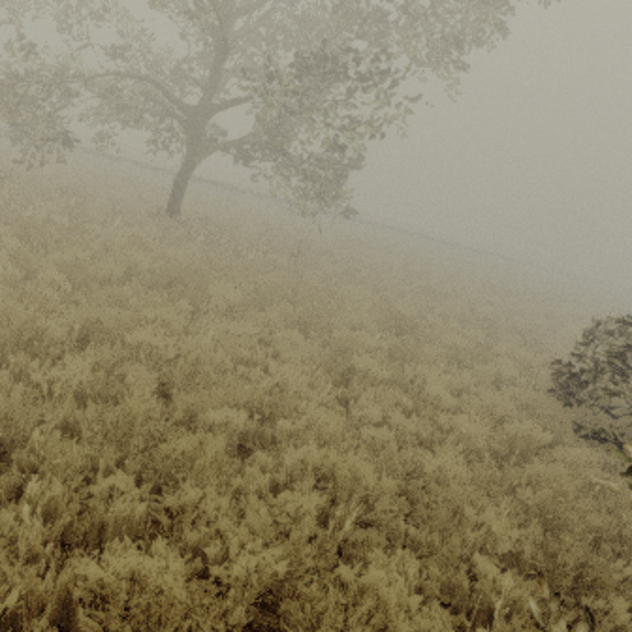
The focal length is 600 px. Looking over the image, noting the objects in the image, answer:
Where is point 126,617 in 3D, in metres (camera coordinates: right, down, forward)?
(-1.14, 1.82, 3.50)

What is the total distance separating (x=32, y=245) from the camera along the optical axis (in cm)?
1121

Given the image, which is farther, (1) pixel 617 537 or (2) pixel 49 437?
(1) pixel 617 537

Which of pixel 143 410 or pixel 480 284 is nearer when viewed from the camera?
pixel 143 410

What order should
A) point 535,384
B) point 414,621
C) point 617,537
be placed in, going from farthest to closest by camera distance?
point 535,384, point 617,537, point 414,621

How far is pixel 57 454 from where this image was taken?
4.43 meters

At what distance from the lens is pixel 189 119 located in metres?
17.6

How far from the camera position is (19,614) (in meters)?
3.30

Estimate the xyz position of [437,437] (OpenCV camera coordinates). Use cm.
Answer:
(154, 158, 786)

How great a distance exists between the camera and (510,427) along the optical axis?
837cm

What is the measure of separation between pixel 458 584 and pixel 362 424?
113 inches

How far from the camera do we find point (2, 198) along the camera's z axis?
13.7 metres

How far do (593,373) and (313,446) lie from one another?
6498 millimetres

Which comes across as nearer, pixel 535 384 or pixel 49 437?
pixel 49 437

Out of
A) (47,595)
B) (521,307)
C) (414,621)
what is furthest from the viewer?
(521,307)

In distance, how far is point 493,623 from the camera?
4636 mm

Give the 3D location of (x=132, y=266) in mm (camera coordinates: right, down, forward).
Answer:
(-3516, -933, 11251)

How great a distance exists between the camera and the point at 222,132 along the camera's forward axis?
20.6m

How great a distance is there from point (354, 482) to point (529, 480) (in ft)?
9.17

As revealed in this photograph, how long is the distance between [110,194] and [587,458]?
17.1 metres

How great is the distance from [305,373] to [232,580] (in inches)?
181

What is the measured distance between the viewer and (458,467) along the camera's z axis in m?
6.48

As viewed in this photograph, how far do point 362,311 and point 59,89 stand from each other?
1085cm
